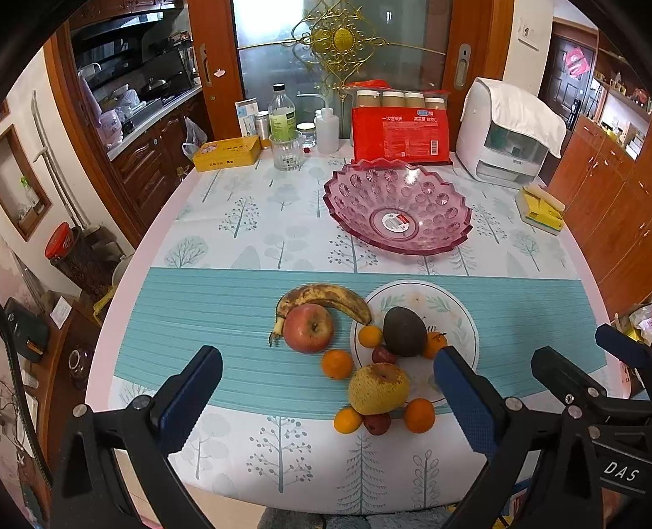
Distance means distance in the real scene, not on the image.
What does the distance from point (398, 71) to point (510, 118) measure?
354 mm

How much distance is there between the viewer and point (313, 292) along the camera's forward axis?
1.200 feet

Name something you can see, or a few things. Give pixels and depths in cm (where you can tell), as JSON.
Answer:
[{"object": "browned banana", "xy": [323, 300], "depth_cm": 36.4}, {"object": "red apple", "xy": [308, 328], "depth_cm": 30.6}, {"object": "yellow pear", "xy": [379, 389], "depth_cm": 24.6}, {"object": "yellow pack", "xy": [540, 209]}, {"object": "cloth", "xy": [524, 111]}, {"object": "glass tumbler", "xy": [287, 155]}]

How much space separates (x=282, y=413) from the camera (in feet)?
0.939

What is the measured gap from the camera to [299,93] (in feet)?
2.122

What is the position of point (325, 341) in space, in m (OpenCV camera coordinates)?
(-0.001, 0.096, 0.309)

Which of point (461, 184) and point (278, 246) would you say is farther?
point (461, 184)

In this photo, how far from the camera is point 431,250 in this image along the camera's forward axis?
14.16 inches

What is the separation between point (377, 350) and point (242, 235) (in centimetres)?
32.9

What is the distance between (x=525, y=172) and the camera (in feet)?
1.746

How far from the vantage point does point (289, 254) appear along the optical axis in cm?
44.7

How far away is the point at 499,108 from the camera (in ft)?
1.353

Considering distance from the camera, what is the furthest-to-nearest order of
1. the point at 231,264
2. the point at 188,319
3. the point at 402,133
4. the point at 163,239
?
the point at 402,133 → the point at 163,239 → the point at 231,264 → the point at 188,319

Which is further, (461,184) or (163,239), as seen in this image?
(461,184)

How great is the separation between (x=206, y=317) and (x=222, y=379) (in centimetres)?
10.7

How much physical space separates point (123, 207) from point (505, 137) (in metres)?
1.606

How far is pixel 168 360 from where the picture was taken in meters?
0.323

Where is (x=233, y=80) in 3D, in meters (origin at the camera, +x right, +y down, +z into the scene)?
(-0.278, -0.564, 0.590)
